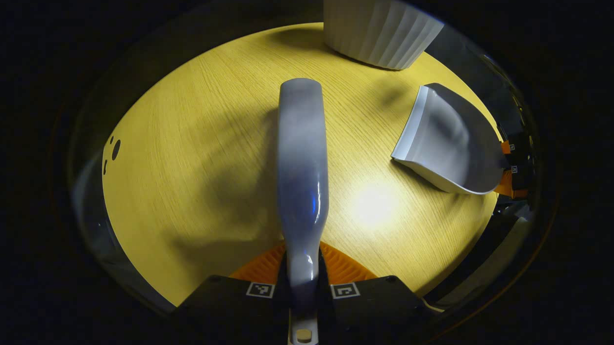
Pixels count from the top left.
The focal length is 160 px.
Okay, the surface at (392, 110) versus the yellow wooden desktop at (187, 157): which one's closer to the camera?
yellow wooden desktop at (187, 157)
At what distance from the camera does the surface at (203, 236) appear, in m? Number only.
0.133
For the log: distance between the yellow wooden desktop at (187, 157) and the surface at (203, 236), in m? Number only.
0.106
